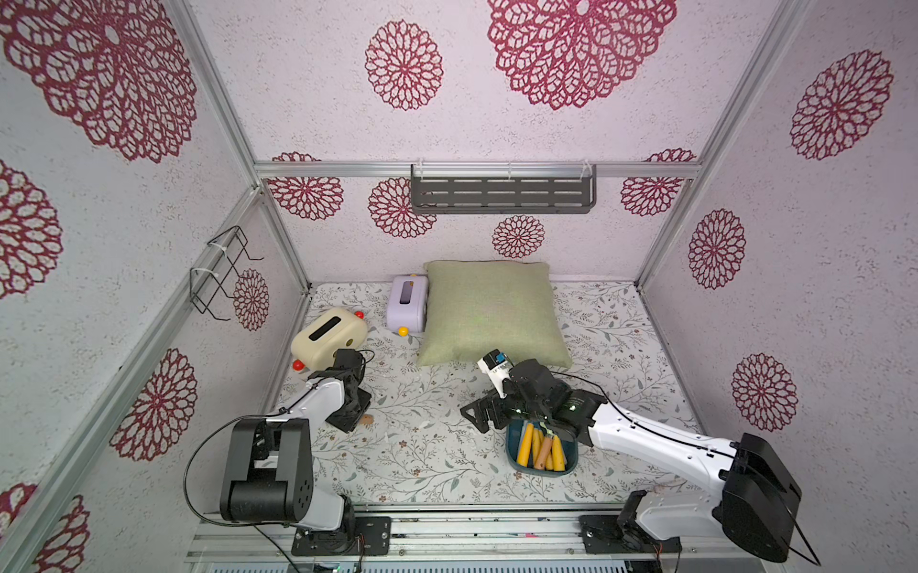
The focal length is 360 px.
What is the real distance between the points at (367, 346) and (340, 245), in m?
0.350
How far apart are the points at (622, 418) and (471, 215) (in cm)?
74.8
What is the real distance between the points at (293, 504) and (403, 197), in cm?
83.6
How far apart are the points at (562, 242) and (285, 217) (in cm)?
86.9
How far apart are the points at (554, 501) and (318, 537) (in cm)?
50.2
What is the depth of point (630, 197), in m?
1.050
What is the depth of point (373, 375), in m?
1.013
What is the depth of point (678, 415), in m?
0.937
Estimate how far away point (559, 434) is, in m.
0.597
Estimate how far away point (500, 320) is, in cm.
97.2
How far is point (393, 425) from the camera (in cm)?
92.1
